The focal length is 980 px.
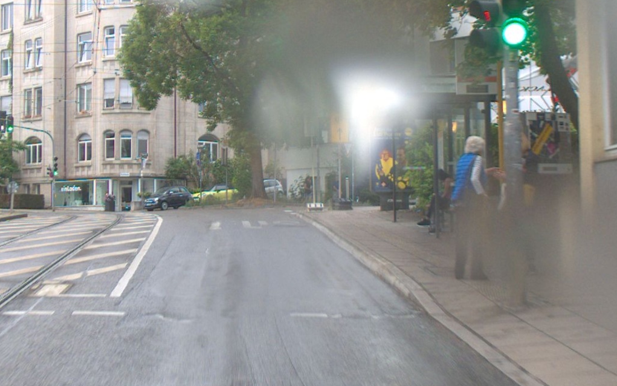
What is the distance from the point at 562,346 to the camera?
8095mm

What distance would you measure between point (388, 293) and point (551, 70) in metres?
7.87

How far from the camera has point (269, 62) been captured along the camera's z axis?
1811 inches

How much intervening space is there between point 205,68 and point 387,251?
122ft

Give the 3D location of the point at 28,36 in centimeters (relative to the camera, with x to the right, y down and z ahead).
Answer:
(-2232, -1186, 7597)

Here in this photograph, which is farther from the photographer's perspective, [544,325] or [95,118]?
[95,118]

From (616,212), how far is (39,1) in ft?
226

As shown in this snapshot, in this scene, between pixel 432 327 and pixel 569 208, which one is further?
pixel 569 208

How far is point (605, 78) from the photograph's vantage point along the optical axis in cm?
1371

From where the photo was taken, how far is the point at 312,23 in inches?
1782

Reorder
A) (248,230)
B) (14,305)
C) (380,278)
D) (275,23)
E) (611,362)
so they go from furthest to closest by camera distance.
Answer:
1. (275,23)
2. (248,230)
3. (380,278)
4. (14,305)
5. (611,362)

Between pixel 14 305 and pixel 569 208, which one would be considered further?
pixel 569 208

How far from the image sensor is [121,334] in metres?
8.88

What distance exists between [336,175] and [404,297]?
39.1 meters

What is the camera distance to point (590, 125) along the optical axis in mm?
13838

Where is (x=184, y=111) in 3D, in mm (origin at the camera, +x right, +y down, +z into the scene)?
(-9400, -5851, 73313)

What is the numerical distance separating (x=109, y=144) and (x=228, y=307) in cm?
6923

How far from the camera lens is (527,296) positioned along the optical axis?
31.3 ft

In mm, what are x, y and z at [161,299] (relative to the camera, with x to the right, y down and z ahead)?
(-1642, 1136, 10861)

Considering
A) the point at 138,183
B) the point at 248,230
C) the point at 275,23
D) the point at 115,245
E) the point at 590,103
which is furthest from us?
the point at 138,183

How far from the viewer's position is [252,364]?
25.4 feet

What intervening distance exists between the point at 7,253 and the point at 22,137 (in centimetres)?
6146

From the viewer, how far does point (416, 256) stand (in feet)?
46.4
